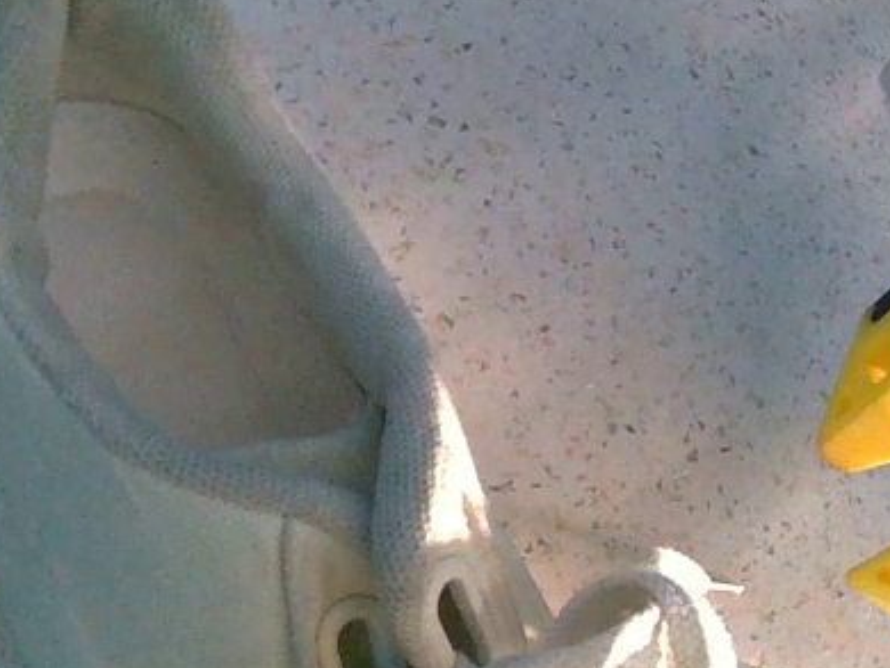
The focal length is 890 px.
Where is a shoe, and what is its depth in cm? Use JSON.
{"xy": [183, 411], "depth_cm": 17.9}
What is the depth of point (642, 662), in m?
0.123
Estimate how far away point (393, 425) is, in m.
0.119
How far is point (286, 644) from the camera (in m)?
0.114
